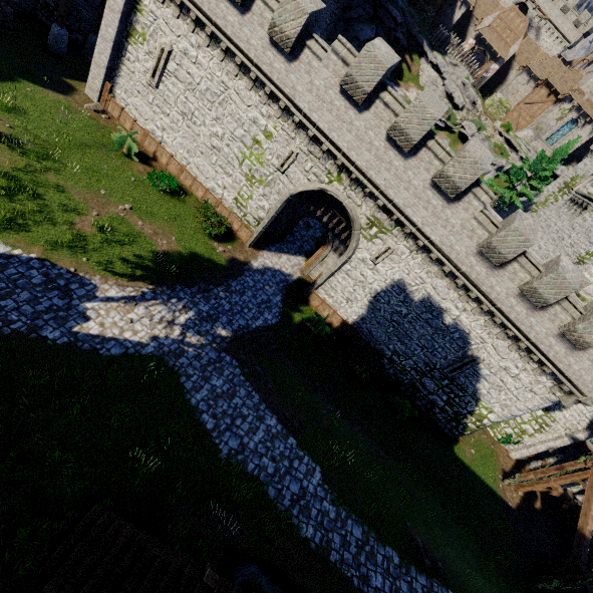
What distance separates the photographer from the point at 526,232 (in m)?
14.6

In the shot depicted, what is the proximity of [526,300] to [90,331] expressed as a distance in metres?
19.7

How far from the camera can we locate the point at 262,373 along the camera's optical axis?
15.3 metres

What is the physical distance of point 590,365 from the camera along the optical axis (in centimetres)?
1681

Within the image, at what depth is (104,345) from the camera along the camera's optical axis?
39.0 feet

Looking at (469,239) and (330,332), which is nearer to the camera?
(469,239)

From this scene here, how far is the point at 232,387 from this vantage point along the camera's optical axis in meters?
13.9

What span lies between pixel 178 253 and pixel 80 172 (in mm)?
6118

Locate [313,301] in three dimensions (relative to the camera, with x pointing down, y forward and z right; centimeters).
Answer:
(31, 2117, 109)

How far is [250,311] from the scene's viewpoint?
57.9 feet

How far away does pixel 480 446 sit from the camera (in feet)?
80.9

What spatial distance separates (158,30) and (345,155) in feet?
39.4

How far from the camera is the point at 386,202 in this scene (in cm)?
1638

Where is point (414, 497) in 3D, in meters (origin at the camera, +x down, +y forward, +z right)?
(10.12, 16.56, 5.96)

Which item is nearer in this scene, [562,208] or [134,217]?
[134,217]

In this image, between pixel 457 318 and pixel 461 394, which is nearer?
pixel 457 318

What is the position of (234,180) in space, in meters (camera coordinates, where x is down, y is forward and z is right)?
(-7.04, 19.15, -3.78)

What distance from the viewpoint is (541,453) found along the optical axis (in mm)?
25751

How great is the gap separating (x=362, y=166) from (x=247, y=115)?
22.6ft

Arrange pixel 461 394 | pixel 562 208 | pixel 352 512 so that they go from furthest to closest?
pixel 562 208 → pixel 461 394 → pixel 352 512

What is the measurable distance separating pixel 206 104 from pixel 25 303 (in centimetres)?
1343

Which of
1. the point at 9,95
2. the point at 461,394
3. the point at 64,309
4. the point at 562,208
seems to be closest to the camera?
the point at 64,309

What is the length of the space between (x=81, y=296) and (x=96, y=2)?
69.9ft
